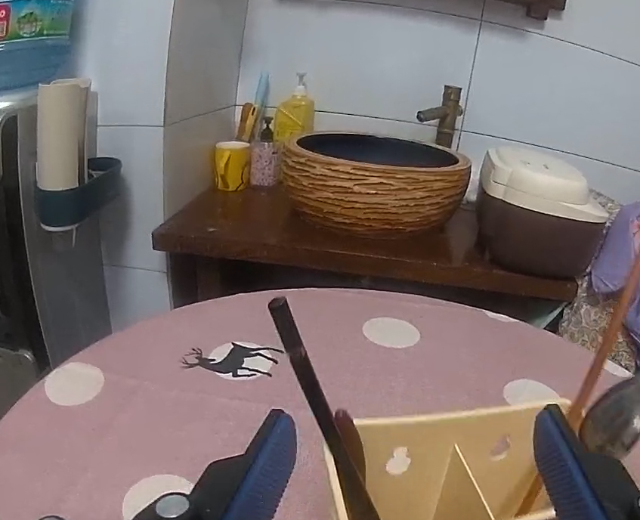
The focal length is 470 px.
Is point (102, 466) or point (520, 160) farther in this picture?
point (520, 160)

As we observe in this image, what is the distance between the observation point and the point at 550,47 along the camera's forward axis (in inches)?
39.02

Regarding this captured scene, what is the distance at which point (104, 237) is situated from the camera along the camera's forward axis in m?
0.928

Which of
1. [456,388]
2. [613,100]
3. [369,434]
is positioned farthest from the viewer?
[613,100]

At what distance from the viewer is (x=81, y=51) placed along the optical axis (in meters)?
0.774

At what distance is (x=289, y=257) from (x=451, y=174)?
0.323 metres

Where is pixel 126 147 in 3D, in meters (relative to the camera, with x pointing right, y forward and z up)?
(-0.389, 0.843, 0.223)

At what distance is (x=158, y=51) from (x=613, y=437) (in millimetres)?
874

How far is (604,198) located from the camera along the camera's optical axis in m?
0.967

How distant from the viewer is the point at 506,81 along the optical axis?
1.050 m

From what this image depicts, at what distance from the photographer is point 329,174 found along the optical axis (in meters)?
0.791

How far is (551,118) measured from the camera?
1.064 m

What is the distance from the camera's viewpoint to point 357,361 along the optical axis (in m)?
0.508

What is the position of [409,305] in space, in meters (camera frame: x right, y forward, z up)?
(0.123, 0.633, -0.063)

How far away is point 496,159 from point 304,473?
621mm

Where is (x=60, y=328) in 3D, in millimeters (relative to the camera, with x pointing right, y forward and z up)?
(-518, 803, -120)

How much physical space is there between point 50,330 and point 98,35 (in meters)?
0.558

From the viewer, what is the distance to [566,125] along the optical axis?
1.063m

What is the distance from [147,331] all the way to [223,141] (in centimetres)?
67.4

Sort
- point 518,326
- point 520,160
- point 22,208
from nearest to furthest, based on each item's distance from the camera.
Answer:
point 518,326, point 22,208, point 520,160

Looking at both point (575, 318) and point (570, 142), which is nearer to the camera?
point (575, 318)

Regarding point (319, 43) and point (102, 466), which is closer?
point (102, 466)

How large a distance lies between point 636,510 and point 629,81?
1302mm
